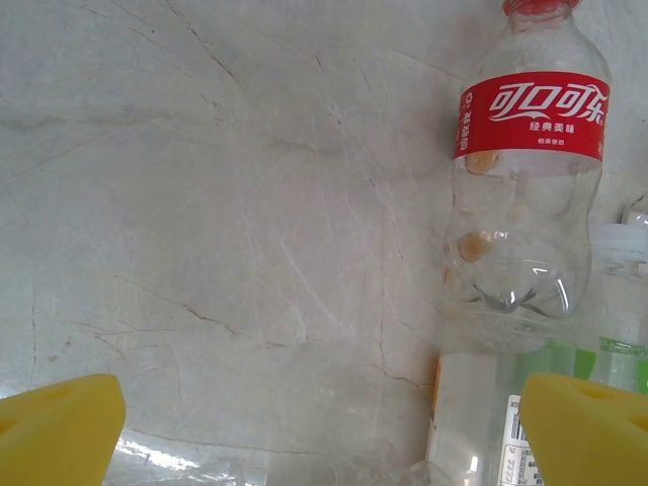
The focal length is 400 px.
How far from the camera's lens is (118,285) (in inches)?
6.15

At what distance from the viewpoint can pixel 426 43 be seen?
7.80 inches

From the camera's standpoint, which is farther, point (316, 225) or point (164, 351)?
point (316, 225)

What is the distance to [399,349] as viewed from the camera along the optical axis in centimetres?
20.4

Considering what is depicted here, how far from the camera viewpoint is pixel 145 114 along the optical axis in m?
0.156

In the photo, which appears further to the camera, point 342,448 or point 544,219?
point 342,448

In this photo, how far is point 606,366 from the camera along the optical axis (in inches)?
7.43

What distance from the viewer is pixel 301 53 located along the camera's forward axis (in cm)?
17.6

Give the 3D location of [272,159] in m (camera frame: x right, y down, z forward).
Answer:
(-0.020, -0.037, 0.175)

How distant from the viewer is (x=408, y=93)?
19.6 centimetres

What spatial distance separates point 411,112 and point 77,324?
0.175 meters

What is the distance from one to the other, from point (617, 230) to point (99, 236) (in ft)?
0.802

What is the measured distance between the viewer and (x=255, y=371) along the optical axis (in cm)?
17.8

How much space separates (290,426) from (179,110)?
0.486ft

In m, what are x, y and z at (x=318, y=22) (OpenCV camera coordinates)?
(0.000, -0.100, 0.178)

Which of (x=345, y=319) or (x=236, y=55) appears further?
(x=345, y=319)

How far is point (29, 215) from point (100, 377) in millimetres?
92

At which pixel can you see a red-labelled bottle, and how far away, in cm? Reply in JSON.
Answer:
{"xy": [527, 192], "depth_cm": 16.3}
